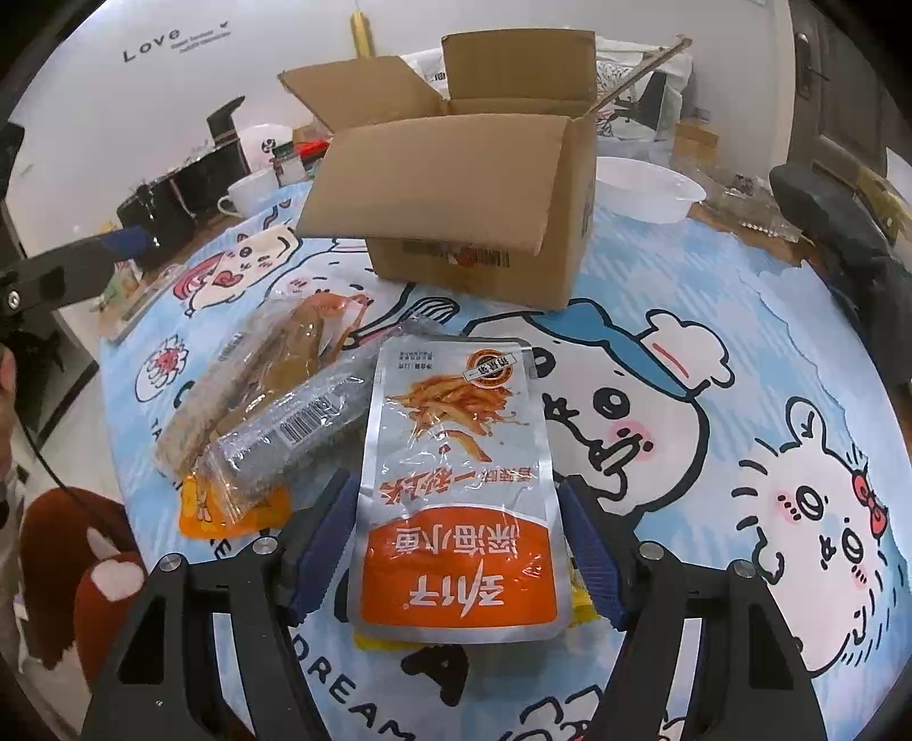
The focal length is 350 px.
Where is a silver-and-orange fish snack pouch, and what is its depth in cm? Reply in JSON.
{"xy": [456, 485], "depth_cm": 11.0}
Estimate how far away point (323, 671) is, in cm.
9.2
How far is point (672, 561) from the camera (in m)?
0.06
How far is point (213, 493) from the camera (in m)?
0.13
